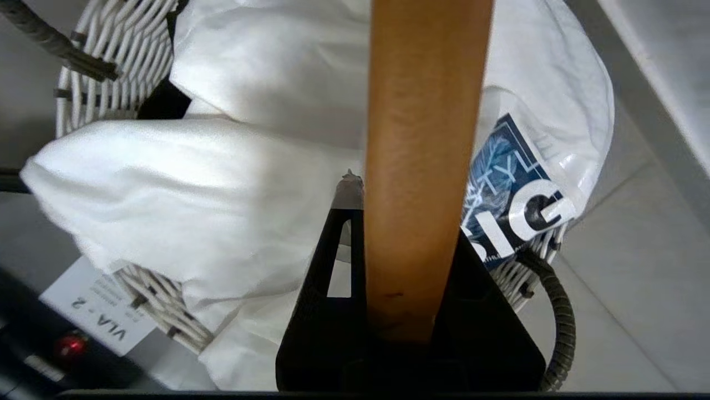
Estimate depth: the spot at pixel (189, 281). 26.8 cm
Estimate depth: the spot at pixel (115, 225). 24.6 cm
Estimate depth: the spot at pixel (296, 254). 25.6 cm
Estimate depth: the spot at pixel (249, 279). 26.4 cm
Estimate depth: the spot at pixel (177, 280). 27.2 cm
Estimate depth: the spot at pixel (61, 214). 23.9 cm
